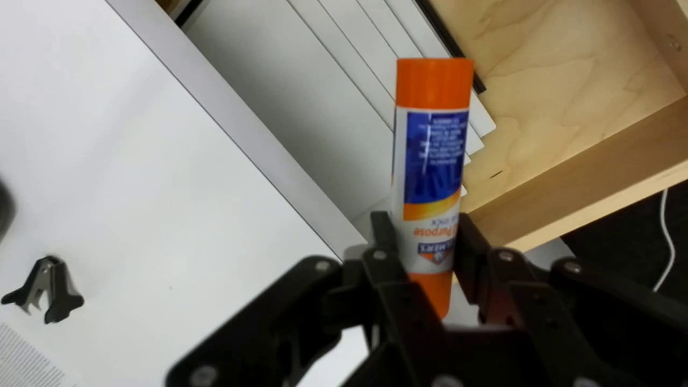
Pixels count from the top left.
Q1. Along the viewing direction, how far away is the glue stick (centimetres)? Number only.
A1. 13.2

